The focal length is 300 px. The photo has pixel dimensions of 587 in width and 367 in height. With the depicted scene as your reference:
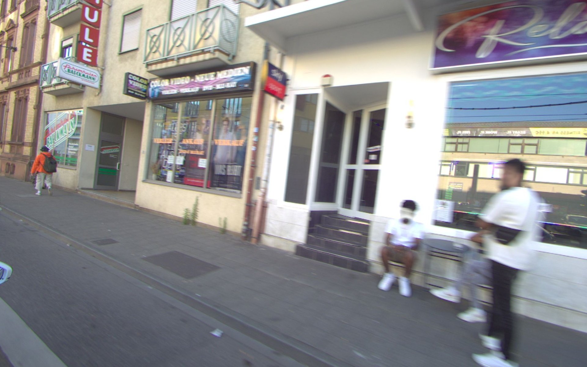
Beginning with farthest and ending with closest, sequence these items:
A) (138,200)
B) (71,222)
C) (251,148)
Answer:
(138,200)
(71,222)
(251,148)

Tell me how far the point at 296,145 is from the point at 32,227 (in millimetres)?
6269

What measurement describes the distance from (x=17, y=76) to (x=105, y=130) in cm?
866

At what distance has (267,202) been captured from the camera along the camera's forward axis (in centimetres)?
641

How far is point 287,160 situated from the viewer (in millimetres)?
6137

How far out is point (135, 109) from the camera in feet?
34.7

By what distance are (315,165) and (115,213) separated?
6.24 m

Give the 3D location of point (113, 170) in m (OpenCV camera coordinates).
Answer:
(-7.55, -0.86, 12.58)

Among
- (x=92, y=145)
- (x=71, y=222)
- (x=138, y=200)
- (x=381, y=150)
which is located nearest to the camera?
(x=381, y=150)

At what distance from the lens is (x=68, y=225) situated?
6.89 meters

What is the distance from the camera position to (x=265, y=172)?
6301 mm

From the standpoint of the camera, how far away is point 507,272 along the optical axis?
2.65 meters

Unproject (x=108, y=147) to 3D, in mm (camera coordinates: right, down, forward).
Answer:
(-7593, -1719, 12296)

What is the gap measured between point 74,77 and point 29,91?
7305 millimetres

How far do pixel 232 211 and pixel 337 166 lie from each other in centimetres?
260

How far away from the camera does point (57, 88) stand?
11.9 meters

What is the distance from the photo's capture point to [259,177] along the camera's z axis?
6.54 meters

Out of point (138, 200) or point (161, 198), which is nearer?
point (161, 198)

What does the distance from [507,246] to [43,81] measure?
16806 millimetres

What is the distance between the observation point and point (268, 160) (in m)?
6.28

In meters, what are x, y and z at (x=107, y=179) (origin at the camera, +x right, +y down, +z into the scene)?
(-7.69, -0.47, 12.40)

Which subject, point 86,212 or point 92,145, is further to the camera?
point 92,145

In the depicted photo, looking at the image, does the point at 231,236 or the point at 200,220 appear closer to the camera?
the point at 231,236
